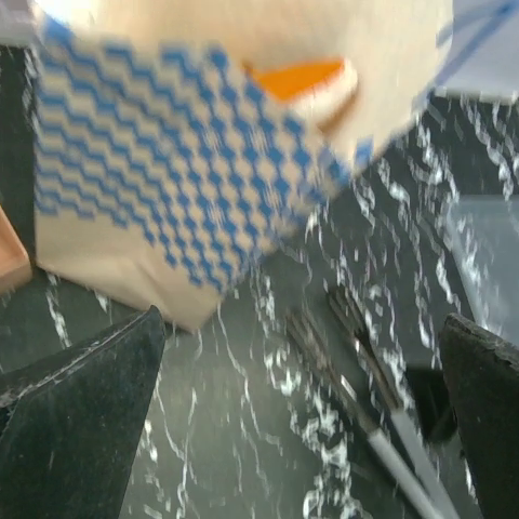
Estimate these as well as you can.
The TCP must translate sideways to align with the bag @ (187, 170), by 0.070 meters to the left.
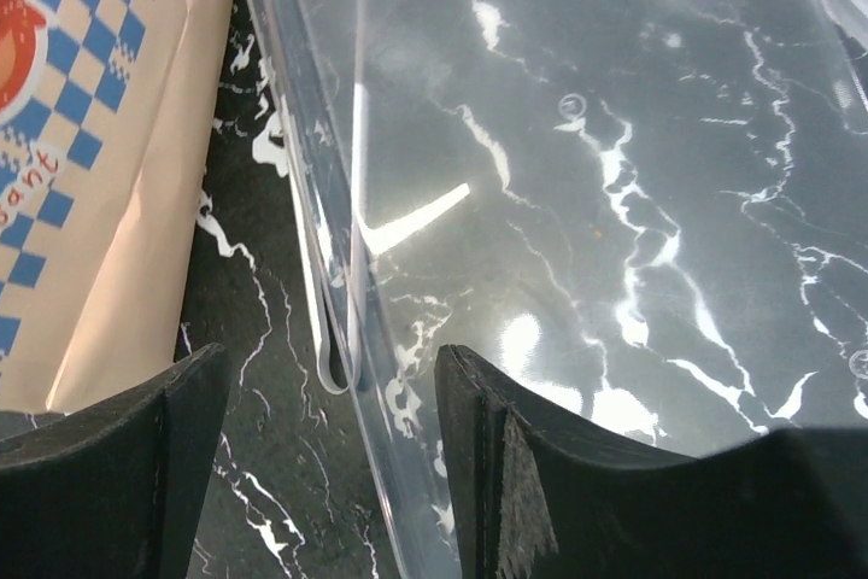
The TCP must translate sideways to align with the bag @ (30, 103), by 0.093 meters to the left.
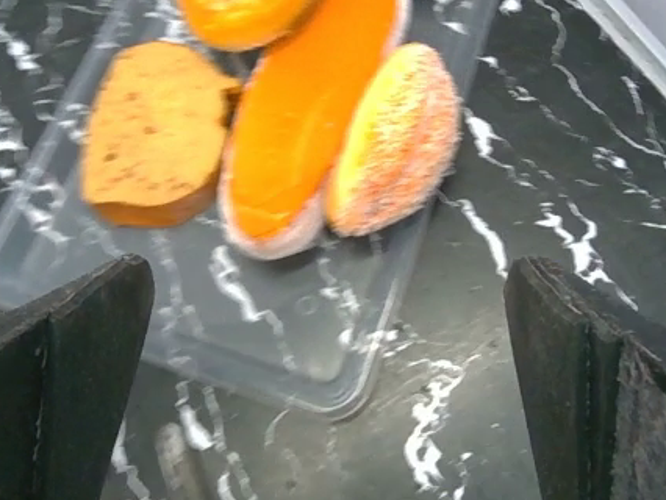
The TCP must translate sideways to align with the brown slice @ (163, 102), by 0.113 meters to the left.
